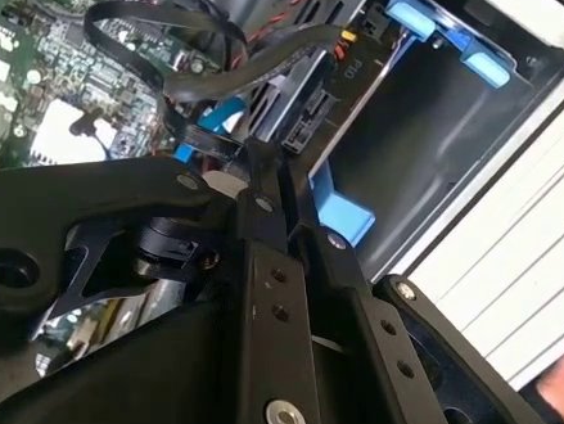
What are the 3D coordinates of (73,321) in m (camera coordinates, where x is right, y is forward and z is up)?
(-0.167, 0.402, -0.088)

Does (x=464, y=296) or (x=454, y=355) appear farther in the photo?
(x=464, y=296)

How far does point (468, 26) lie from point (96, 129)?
24.0cm

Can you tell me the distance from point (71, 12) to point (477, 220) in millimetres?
311

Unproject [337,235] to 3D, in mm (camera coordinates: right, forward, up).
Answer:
(14, 131, -6)

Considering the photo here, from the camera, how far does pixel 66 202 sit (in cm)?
8.5

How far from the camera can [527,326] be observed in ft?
1.45

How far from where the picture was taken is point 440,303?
0.42 meters

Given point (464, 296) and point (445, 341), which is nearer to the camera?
point (445, 341)

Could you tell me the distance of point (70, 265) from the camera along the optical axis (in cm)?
9.2

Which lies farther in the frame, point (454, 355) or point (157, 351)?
point (454, 355)

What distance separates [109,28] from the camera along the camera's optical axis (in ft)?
0.96

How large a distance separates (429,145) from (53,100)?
0.23 metres

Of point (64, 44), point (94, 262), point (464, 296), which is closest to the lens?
point (94, 262)

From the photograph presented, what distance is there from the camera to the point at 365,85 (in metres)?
0.18

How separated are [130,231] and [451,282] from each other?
35.5 cm

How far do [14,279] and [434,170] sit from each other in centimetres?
18.2

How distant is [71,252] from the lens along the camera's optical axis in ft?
0.30

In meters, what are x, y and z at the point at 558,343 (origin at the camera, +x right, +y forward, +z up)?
(0.240, 0.458, -0.114)

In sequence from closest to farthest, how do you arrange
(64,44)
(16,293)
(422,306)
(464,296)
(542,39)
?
(16,293)
(422,306)
(542,39)
(64,44)
(464,296)

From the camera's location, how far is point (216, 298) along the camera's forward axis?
0.10 meters

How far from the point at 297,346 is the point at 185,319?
19mm

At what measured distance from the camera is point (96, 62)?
305mm
